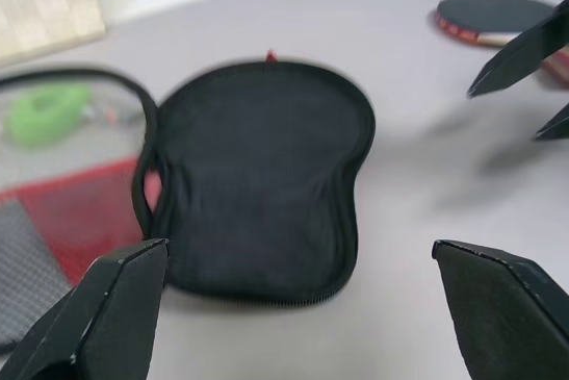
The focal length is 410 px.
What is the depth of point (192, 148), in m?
0.292
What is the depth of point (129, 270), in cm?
7.7
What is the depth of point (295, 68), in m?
0.360
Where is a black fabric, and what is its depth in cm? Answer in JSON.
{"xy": [259, 146], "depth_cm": 29.3}
